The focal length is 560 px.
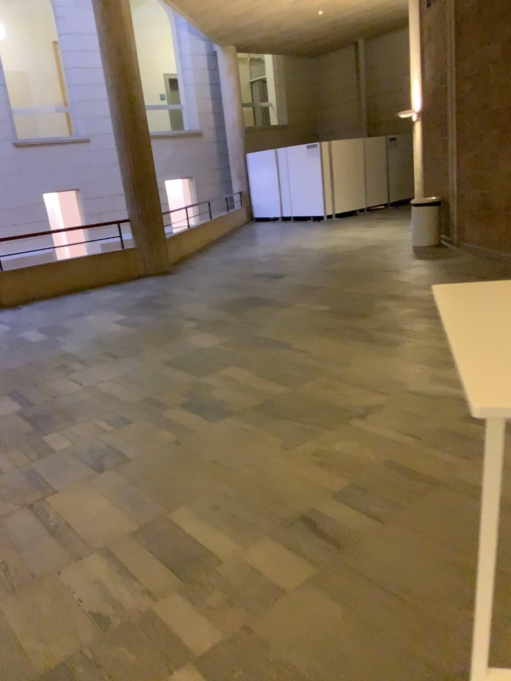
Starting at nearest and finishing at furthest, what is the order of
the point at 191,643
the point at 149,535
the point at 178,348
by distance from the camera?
1. the point at 191,643
2. the point at 149,535
3. the point at 178,348

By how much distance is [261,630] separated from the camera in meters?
1.85

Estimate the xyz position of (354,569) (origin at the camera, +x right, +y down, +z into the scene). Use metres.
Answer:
(0.37, 0.87, 2.08)

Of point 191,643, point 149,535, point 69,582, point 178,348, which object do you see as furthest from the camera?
point 178,348

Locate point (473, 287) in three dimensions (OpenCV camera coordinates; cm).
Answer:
(42, -9, 108)

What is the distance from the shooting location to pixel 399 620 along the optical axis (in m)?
1.83

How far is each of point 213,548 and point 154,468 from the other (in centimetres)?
78

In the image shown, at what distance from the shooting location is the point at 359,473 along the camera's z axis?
272cm

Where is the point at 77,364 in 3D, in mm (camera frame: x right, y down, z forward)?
(-1523, 270, 4848)

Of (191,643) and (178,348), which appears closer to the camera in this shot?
(191,643)

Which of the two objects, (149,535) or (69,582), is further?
(149,535)

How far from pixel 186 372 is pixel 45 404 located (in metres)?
1.04

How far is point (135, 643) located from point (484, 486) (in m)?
1.32

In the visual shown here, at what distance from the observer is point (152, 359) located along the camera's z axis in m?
4.76

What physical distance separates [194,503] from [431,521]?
1.05 m

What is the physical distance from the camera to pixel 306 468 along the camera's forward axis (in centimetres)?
282

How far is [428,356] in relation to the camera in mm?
4168

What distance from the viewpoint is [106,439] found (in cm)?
338

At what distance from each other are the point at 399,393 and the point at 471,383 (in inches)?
119

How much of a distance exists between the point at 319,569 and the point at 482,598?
93cm

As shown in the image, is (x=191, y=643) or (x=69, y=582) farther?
(x=69, y=582)

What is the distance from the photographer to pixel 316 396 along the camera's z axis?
12.1ft

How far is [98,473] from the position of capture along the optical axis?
2977mm
